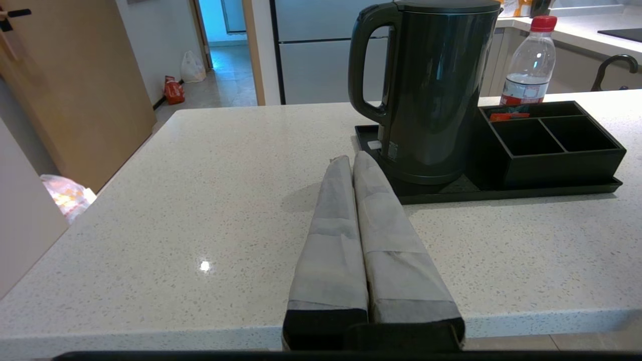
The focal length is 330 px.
- Can you tell if the surface at (172, 26) is closer to the camera than the surface at (191, 262)?
1) Yes
2) No
- 2
- Please determine whether the surface at (213, 269) is closer to the camera than the surface at (557, 134).
1) Yes
2) No
- 1
- Compare the depth of the surface at (200, 77) and the surface at (582, 177); which is closer to the camera?
1) the surface at (582, 177)
2) the surface at (200, 77)
- 1
- How far away from the viewer does the surface at (501, 295) sit?
1) 0.529 meters
2) 0.343 meters
3) 0.222 meters
4) 0.144 meters
- 2
- What's the straight distance from the surface at (200, 77) over to the surface at (501, 295)?
1) 4.769 meters
2) 2.367 meters
- 1
